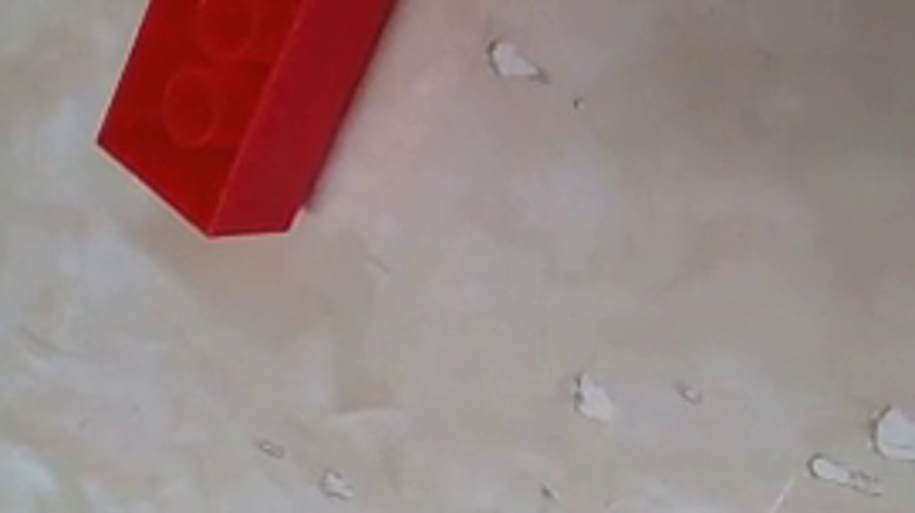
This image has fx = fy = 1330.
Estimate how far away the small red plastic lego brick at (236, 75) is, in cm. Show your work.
True size ≈ 3.7 cm
Edge pixels: (139, 37), (343, 117)
Apparent size = √((343 − 139)² + (117 − 37)²) = 219 px
Distance from the camera = focal length × true size ÷ apparent size = 1330 × 3.7 ÷ 219 = 22.5 cm
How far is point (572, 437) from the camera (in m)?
0.206
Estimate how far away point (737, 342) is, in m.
0.192
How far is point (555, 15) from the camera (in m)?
0.208
